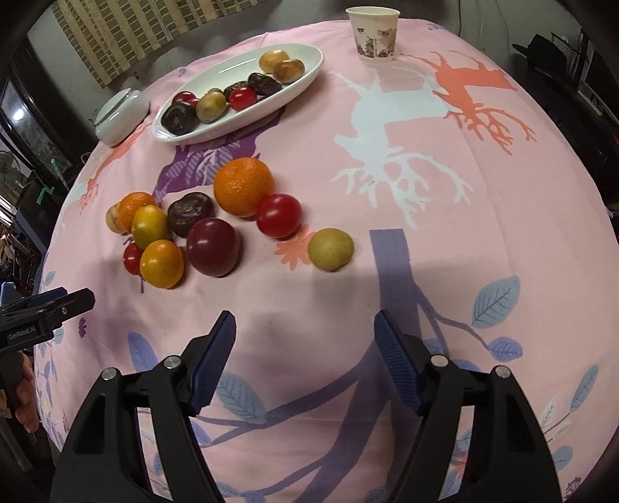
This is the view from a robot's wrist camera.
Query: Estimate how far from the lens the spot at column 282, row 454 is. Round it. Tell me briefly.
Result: The camera is separated from the spot at column 282, row 454 by 11cm.
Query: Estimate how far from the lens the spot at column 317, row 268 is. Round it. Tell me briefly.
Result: The camera is separated from the spot at column 317, row 268 by 15cm.
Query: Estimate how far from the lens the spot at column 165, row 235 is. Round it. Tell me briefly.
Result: The camera is separated from the spot at column 165, row 235 by 18cm.
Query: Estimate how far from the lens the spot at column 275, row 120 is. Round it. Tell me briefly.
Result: The camera is separated from the spot at column 275, row 120 by 23cm.
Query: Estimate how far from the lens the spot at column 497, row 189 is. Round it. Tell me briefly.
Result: The camera is separated from the spot at column 497, row 189 by 14cm.
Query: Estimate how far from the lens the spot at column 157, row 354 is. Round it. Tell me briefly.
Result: The camera is separated from the spot at column 157, row 354 by 15cm.
